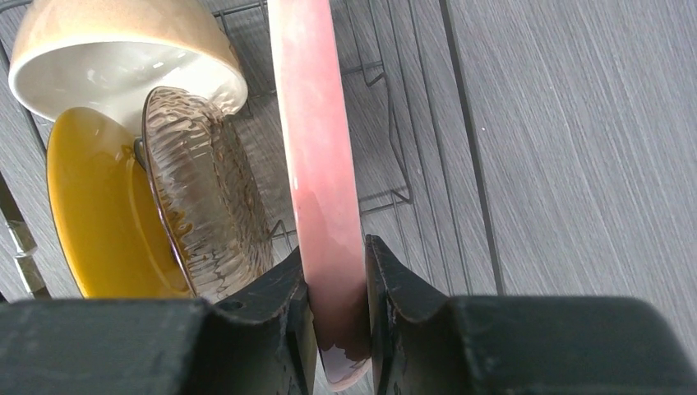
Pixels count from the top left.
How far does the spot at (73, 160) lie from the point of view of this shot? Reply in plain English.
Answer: Looking through the camera, the spot at (73, 160) is about 15.6 centimeters away.
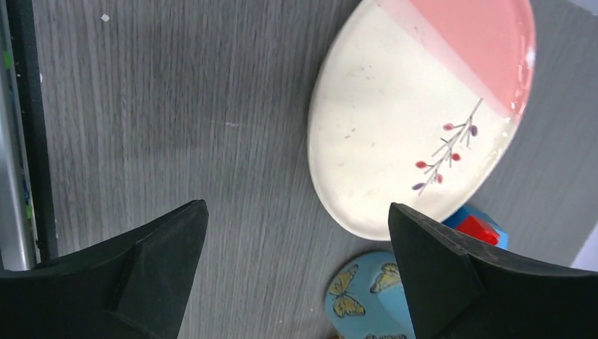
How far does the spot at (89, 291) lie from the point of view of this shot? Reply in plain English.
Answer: Looking through the camera, the spot at (89, 291) is about 6.8 centimeters away.
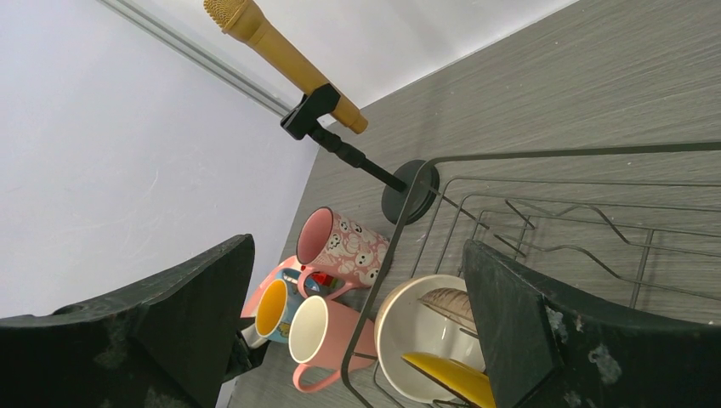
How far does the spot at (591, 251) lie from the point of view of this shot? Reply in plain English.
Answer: Looking through the camera, the spot at (591, 251) is about 34.2 centimeters away.
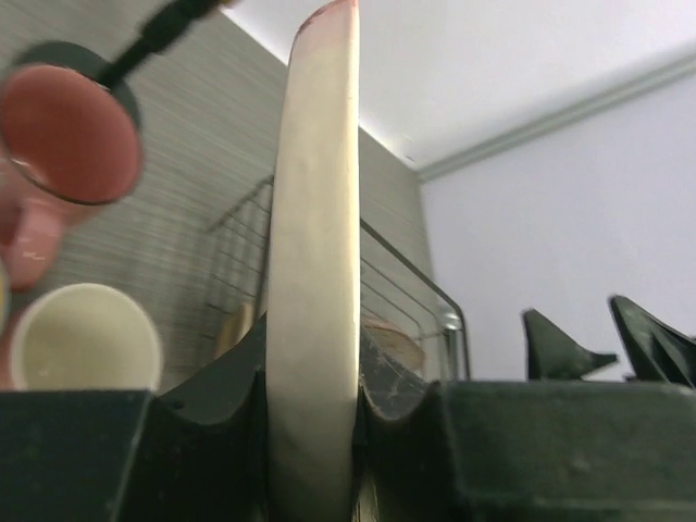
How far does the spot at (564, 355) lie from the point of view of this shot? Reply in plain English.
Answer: Looking through the camera, the spot at (564, 355) is about 45.4 centimeters away.
